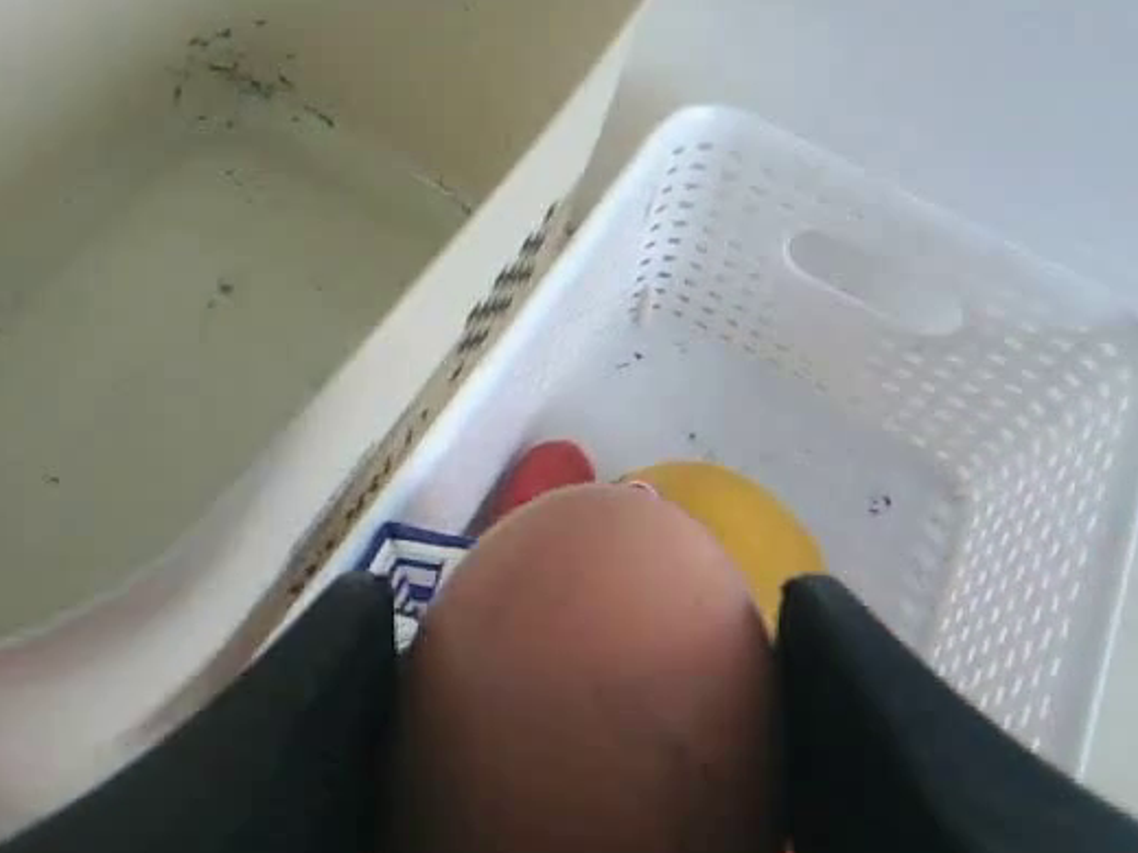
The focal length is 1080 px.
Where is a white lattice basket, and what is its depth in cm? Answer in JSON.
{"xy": [990, 421], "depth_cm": 32.1}
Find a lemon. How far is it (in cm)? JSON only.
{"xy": [736, 510], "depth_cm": 26.6}
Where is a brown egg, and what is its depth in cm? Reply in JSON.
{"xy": [585, 670], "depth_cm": 9.4}
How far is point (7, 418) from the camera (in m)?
0.305
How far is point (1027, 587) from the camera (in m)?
0.268
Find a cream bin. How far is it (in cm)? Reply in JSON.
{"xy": [106, 375], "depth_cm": 31.8}
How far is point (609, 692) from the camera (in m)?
0.093
